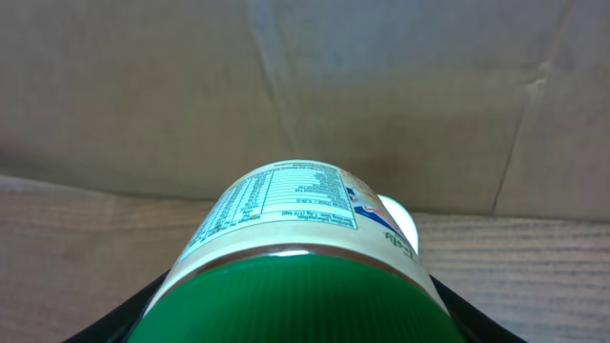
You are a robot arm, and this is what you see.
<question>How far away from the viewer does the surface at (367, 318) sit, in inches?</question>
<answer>Its depth is about 2.0 inches.</answer>
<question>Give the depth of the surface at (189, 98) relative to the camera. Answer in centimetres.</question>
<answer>That's 22.3 centimetres.</answer>
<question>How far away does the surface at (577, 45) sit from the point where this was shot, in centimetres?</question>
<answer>Close to 13.8 centimetres.</answer>
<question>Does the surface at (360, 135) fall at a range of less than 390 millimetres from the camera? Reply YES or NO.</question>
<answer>YES.</answer>
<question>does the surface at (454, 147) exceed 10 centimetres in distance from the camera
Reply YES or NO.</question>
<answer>YES.</answer>
